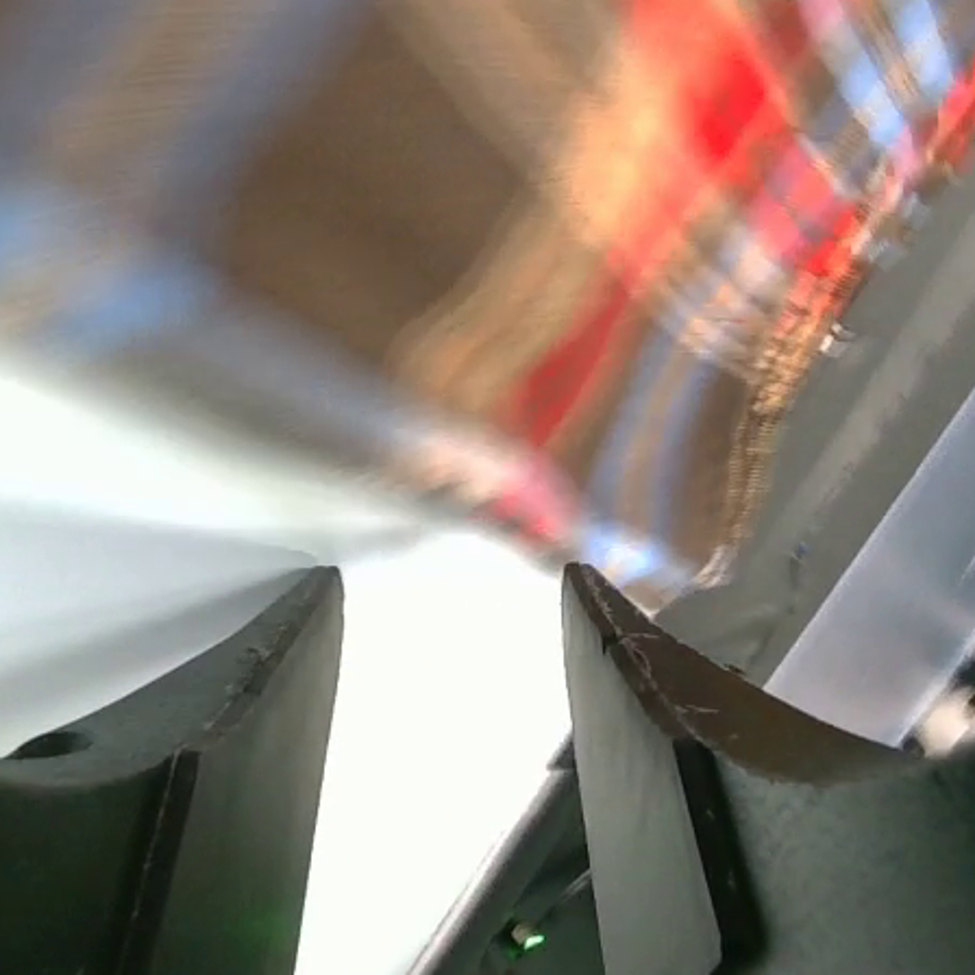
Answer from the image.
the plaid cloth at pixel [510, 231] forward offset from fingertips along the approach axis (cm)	3.6
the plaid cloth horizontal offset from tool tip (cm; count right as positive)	0.9
